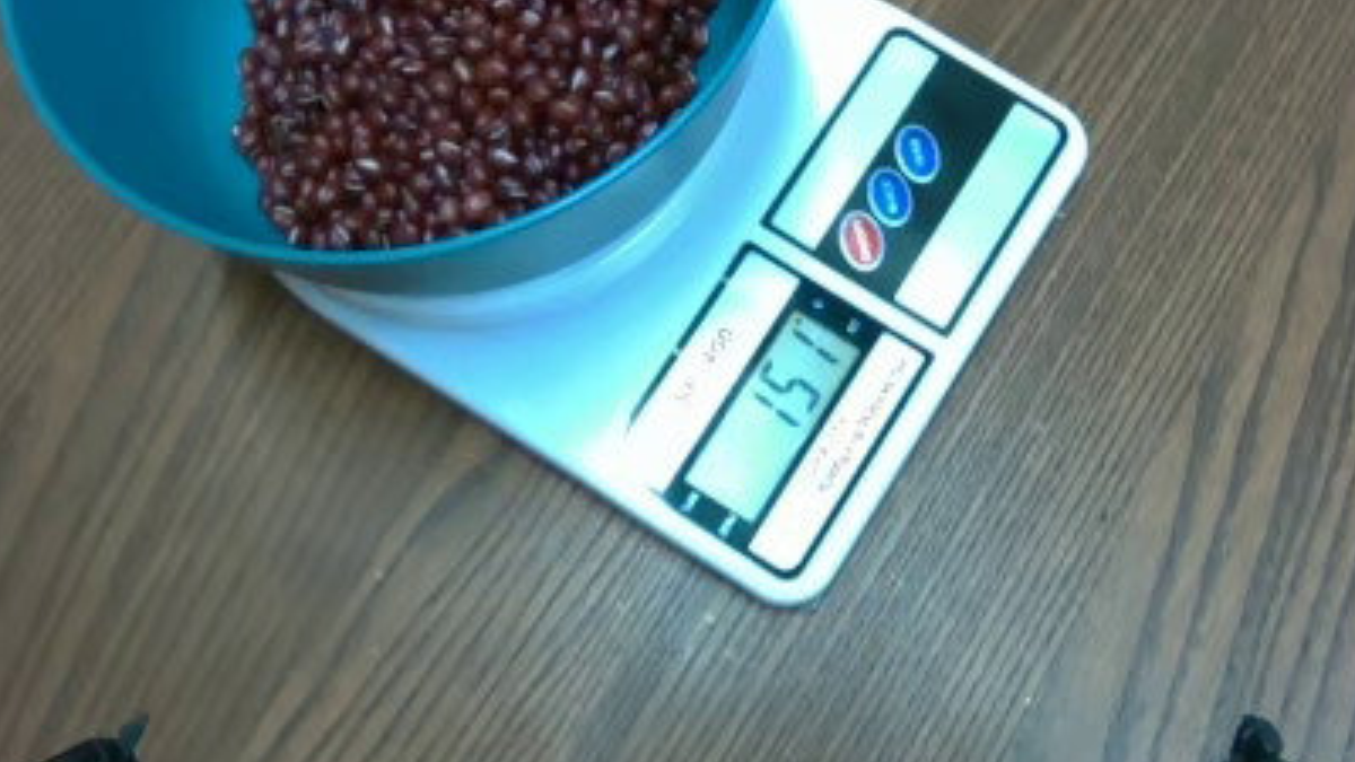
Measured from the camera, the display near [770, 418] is 27.4 cm away.
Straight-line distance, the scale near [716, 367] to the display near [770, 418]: 1.9 cm.
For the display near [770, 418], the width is 2.1 cm.
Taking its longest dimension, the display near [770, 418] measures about 5.1 cm.
